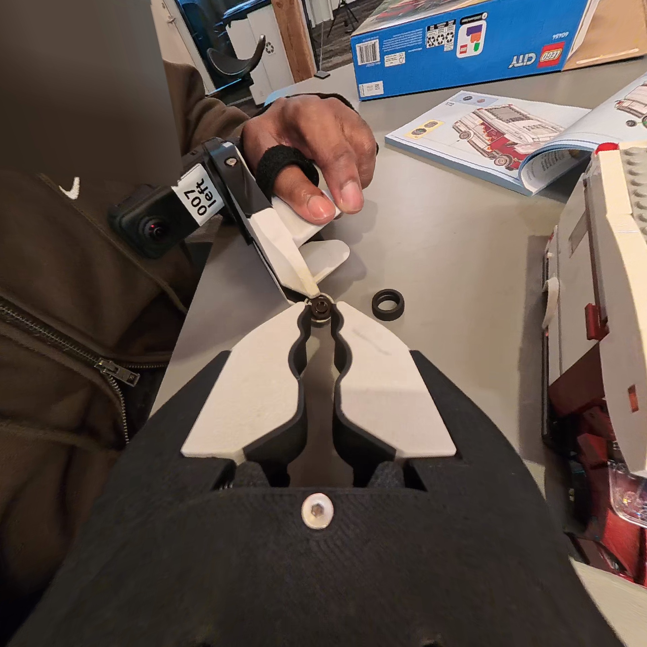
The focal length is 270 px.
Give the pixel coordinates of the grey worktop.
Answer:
(437, 245)

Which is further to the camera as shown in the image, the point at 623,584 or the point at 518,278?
the point at 518,278

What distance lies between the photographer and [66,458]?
177 millimetres

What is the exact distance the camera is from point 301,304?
0.123 meters

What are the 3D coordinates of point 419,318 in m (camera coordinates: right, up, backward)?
(0.070, 0.003, -0.198)

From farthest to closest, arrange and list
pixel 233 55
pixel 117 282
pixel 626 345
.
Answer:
pixel 233 55 > pixel 117 282 > pixel 626 345

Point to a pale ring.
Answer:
(320, 308)

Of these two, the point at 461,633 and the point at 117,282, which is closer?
the point at 461,633

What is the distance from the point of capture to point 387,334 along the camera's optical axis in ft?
0.339

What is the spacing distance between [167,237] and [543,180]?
31.7 centimetres

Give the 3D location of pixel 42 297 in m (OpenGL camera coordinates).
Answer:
(-0.174, 0.016, -0.168)

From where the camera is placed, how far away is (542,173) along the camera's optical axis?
0.231 m

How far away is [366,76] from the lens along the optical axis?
1.332 feet

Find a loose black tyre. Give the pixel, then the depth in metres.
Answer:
[388,304], 0.213 metres

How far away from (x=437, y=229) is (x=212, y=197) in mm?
198

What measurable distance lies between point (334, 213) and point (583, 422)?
0.505ft

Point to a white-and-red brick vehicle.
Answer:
[595,315]

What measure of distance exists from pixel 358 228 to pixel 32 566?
13.23 inches

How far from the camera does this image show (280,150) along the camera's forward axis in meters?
0.160

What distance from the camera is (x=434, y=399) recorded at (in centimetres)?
7.7

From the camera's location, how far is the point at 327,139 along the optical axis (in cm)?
14.5
